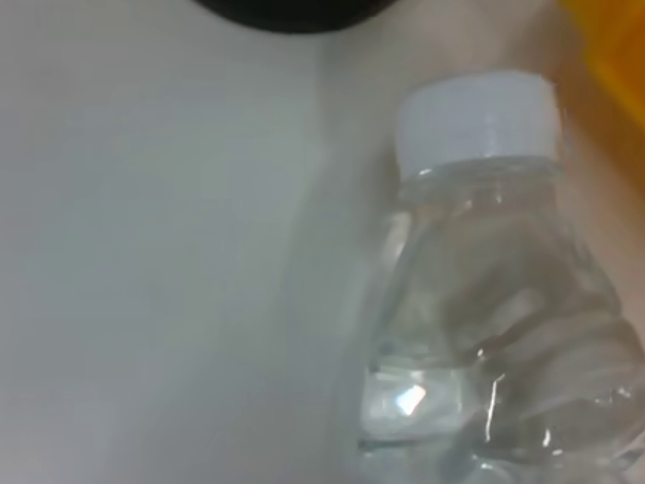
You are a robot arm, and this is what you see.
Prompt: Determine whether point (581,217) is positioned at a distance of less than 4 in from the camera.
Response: no

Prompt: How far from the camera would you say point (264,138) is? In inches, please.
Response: 7.9 in

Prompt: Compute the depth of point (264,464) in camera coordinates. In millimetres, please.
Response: 189 mm

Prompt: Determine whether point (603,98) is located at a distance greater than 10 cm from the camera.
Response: yes

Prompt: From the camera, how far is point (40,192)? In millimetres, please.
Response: 193 mm

